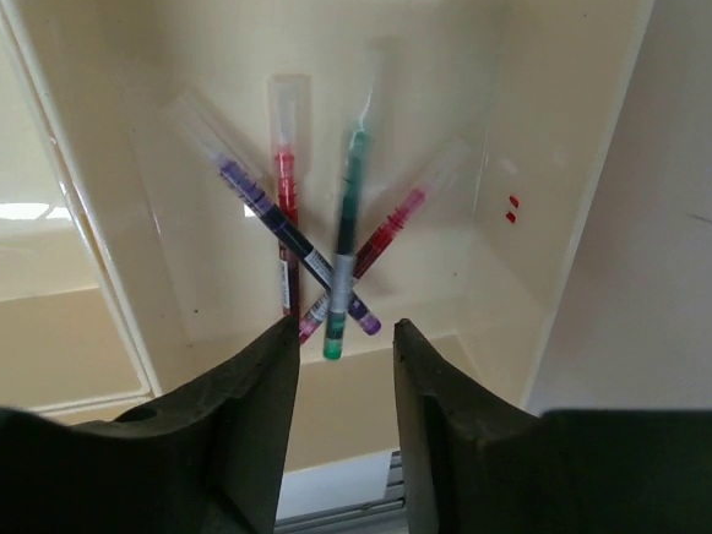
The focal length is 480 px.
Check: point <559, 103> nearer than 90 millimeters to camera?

No

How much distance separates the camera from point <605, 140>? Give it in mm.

156 millimeters

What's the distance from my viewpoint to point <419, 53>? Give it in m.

0.197 meters

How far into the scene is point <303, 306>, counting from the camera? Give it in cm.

25.9 centimeters

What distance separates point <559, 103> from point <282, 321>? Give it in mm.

127 millimeters

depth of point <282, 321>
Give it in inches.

5.5 inches

